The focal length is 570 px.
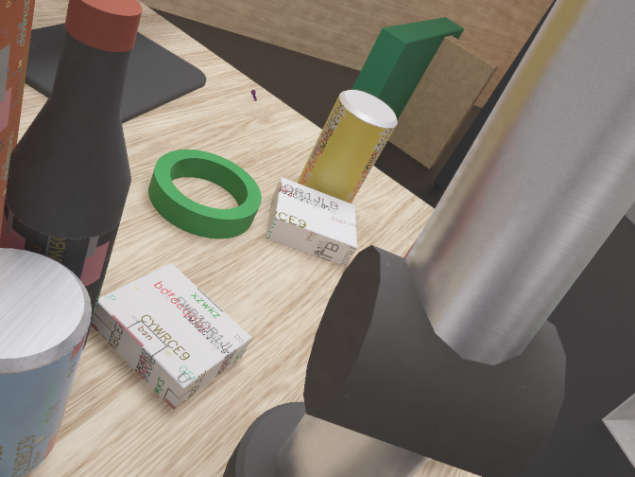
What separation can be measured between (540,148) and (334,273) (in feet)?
1.188

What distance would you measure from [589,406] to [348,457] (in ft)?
5.713

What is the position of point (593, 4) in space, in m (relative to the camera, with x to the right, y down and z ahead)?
(0.094, -0.079, 0.197)

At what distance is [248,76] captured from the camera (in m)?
2.543

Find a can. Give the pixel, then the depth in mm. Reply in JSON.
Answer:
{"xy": [349, 145], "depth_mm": 578}

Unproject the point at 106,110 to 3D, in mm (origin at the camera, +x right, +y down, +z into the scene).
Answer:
(-100, -60, 269)

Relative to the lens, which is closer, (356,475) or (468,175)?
(468,175)

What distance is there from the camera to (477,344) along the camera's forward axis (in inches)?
9.30

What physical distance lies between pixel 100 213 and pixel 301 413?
0.182m

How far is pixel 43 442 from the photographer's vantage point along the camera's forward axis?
0.978ft

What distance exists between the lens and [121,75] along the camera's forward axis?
0.264 meters

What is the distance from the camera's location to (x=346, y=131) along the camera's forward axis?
1.878 ft

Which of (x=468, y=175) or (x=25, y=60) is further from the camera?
(x=25, y=60)

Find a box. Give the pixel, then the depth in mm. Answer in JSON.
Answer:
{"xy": [312, 222], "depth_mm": 557}

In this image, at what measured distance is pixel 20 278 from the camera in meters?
0.269

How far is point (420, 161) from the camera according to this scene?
2.596 metres

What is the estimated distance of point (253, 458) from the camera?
1.101ft

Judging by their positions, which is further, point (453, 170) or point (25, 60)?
point (453, 170)

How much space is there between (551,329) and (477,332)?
5.6 centimetres
